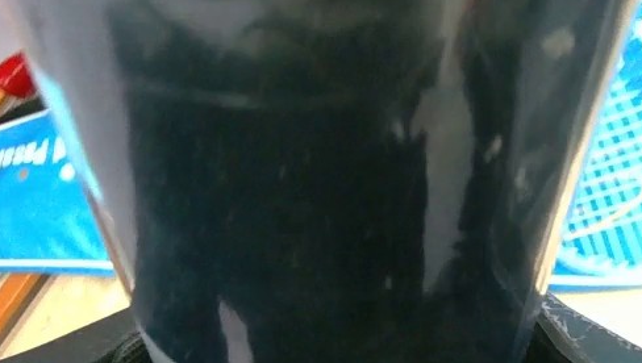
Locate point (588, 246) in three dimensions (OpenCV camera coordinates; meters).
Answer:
(0.152, 0.037, 0.305)

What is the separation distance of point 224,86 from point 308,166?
11 millimetres

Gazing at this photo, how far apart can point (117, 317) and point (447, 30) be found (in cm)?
8.4

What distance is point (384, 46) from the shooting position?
0.051 m

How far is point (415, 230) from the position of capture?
0.210 ft

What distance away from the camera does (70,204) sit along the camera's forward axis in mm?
450

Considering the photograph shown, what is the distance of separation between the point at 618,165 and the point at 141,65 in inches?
12.73

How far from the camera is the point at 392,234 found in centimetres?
6.4

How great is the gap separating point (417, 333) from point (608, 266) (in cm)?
26.8

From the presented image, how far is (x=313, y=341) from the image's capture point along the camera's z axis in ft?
0.238

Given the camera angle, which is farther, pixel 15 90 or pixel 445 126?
pixel 15 90

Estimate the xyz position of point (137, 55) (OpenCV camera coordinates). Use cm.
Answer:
(-1.6, -1.1, 5.4)

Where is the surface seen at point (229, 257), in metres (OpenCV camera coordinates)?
(-0.010, 0.009, 0.066)

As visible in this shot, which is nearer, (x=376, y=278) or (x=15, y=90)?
(x=376, y=278)

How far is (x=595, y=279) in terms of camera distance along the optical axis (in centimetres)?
29.8

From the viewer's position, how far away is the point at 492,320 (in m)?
0.078

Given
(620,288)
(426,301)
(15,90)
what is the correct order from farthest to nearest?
(15,90)
(620,288)
(426,301)

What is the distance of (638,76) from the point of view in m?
0.326

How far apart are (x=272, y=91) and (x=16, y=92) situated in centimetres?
54.9

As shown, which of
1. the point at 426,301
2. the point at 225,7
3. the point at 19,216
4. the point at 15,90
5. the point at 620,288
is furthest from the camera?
the point at 15,90

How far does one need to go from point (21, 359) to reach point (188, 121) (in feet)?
0.185

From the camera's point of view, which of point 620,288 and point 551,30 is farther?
point 620,288

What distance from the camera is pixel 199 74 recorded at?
54mm
